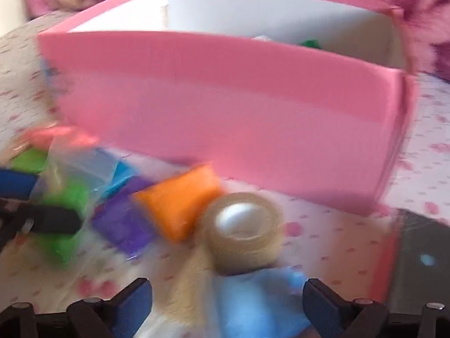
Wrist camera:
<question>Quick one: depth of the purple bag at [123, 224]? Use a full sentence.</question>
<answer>The purple bag at [123, 224] appears at a camera distance of 20.4cm.</answer>
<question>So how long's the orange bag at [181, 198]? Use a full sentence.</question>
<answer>From one end to the other, the orange bag at [181, 198] is roughly 5.1cm.</answer>
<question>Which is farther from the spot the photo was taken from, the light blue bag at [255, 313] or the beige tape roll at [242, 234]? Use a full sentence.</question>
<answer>Of the pair the light blue bag at [255, 313] and the beige tape roll at [242, 234], the one farther out is the beige tape roll.</answer>
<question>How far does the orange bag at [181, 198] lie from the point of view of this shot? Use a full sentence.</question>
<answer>The camera sees the orange bag at [181, 198] at a depth of 20.4cm.</answer>
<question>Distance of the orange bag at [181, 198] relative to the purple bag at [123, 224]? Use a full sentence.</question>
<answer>The 3D distance between the purple bag at [123, 224] and the orange bag at [181, 198] comes to 4.2cm.</answer>
